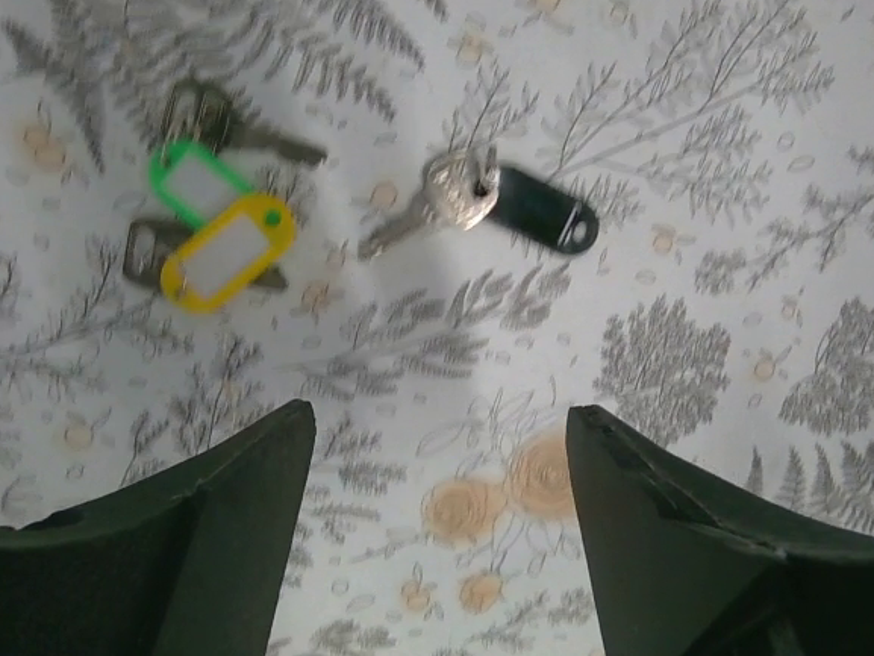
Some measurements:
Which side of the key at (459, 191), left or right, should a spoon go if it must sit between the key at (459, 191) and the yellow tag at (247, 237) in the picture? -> left
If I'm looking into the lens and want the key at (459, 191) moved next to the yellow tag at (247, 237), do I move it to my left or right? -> right
